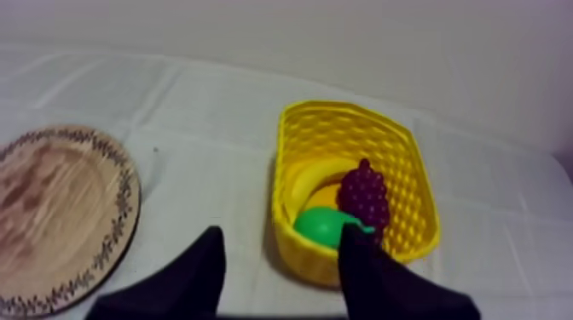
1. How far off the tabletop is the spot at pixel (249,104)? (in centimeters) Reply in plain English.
Its height is 0.0 cm.
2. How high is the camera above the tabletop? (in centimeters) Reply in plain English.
The camera is at 34.8 cm.
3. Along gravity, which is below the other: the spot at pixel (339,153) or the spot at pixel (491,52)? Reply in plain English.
The spot at pixel (339,153) is lower.
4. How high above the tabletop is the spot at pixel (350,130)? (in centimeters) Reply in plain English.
It's 6.7 cm up.
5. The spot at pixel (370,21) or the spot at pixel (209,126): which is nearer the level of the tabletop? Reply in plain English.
The spot at pixel (209,126) is lower.
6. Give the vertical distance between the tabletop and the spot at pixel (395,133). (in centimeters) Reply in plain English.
It's 9.1 cm up.
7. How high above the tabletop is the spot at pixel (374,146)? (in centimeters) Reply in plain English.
Its height is 5.8 cm.
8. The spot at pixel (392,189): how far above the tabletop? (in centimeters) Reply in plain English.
It's 4.0 cm up.
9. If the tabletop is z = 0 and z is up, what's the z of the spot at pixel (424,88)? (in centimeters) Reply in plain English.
It's 4.8 cm up.
